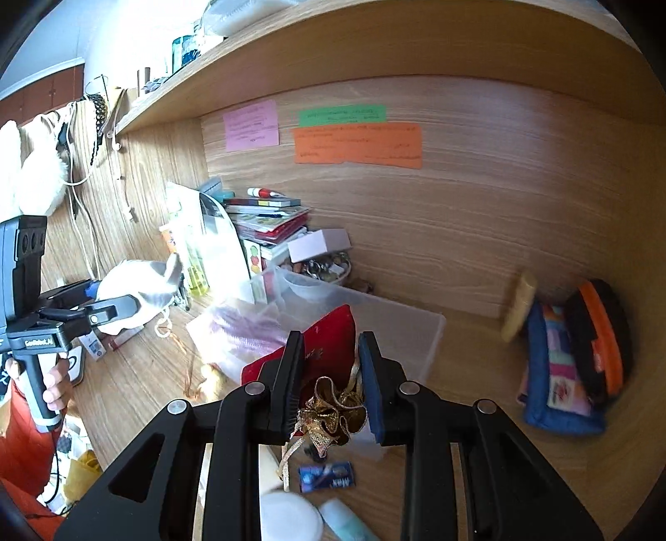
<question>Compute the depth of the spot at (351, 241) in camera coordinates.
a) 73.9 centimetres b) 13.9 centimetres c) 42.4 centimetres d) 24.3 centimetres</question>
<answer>c</answer>
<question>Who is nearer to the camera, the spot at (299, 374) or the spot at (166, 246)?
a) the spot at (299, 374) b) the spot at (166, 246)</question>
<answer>a</answer>
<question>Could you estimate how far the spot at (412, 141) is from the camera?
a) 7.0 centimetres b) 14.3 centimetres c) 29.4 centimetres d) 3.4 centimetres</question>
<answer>c</answer>
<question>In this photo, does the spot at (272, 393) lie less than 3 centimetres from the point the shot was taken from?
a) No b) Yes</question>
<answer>a</answer>
